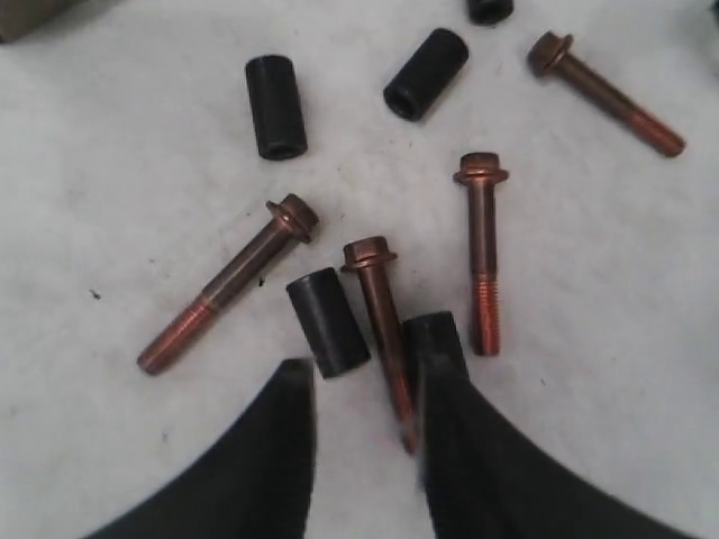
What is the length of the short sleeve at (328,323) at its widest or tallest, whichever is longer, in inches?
1.4 inches
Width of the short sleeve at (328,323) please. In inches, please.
0.7 inches
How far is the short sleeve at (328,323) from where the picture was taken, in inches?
7.2 inches
